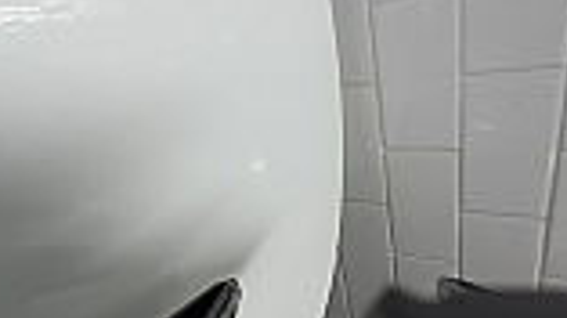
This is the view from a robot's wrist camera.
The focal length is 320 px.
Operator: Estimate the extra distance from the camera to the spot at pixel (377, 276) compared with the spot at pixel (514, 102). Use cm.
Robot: 16.8 cm
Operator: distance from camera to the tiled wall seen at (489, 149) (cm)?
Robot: 31.0 cm
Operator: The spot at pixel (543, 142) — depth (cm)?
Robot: 28.9 cm
